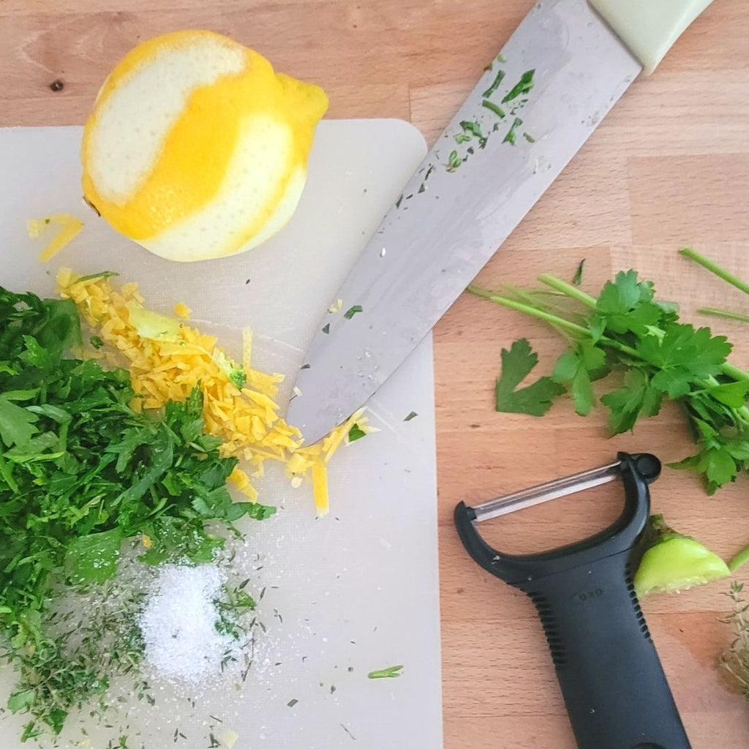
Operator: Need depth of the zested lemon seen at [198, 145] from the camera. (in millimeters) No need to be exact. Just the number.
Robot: 348
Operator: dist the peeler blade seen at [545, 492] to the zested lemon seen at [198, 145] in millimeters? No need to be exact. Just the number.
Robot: 157
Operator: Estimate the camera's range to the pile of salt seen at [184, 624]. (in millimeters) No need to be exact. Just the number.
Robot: 397
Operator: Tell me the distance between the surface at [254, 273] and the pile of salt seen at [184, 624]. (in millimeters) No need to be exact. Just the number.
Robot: 121
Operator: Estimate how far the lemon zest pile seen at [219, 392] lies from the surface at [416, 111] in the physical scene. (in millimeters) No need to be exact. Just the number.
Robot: 116
